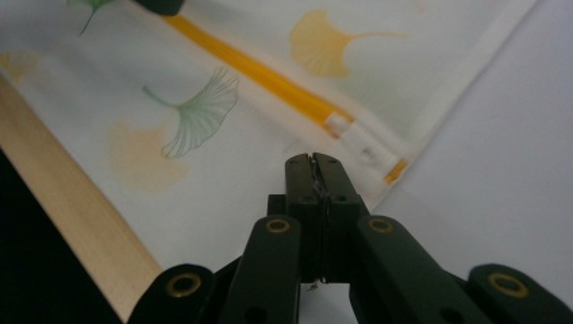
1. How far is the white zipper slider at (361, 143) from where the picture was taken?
The white zipper slider at (361, 143) sits about 12.2 cm away.
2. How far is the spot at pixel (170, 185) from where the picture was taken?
The spot at pixel (170, 185) sits about 13.9 cm away.
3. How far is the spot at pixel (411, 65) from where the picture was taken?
The spot at pixel (411, 65) sits about 14.7 cm away.
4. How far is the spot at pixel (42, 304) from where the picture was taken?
The spot at pixel (42, 304) sits about 16.1 cm away.
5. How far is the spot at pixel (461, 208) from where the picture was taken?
The spot at pixel (461, 208) sits about 11.8 cm away.
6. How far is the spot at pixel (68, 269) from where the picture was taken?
The spot at pixel (68, 269) sits about 16.6 cm away.
